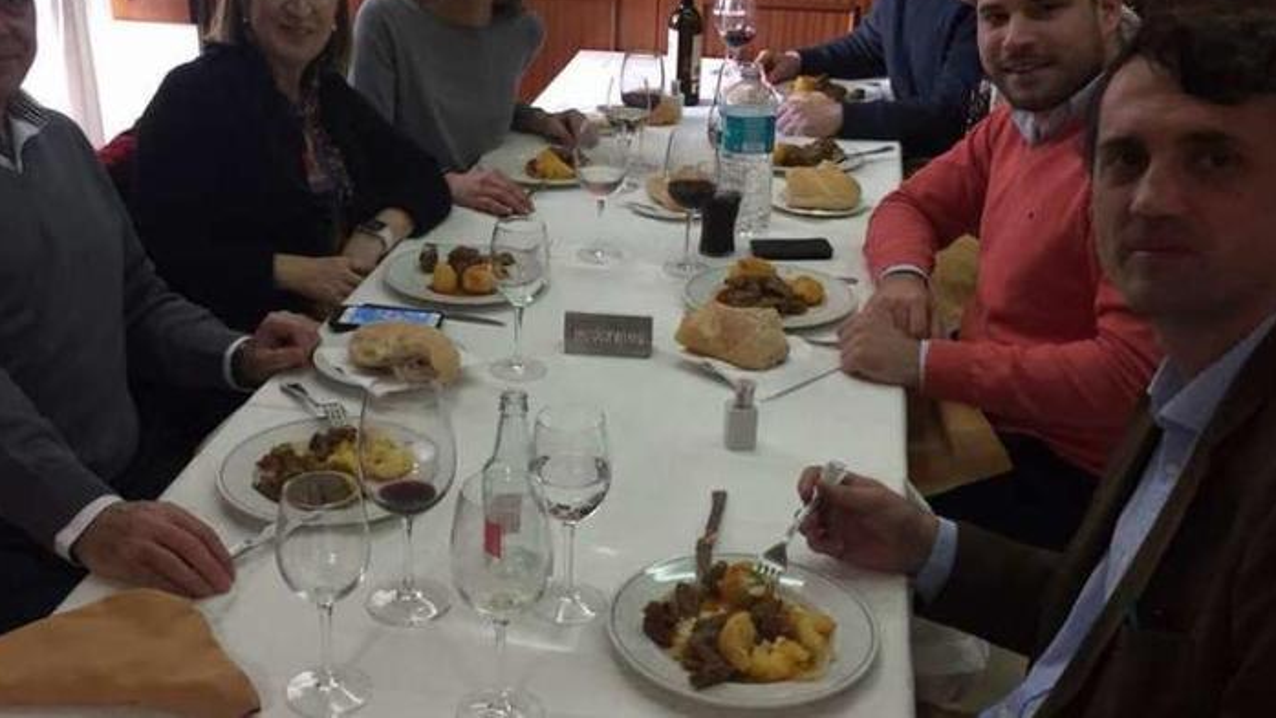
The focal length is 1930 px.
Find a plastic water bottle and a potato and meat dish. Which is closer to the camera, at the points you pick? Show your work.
Plastic water bottle: pixel (747, 149), depth ≈ 308.0 cm
Potato and meat dish: pixel (738, 630), depth ≈ 180.7 cm
Compare the depths: 180.7 < 308.0
Closer to the camera: potato and meat dish
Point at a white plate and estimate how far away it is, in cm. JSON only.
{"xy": [746, 693], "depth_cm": 176.1}
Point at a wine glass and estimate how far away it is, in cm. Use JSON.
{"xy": [407, 489], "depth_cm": 190.1}
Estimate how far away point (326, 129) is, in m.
3.277
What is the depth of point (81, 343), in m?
2.464
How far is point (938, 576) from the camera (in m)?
2.024
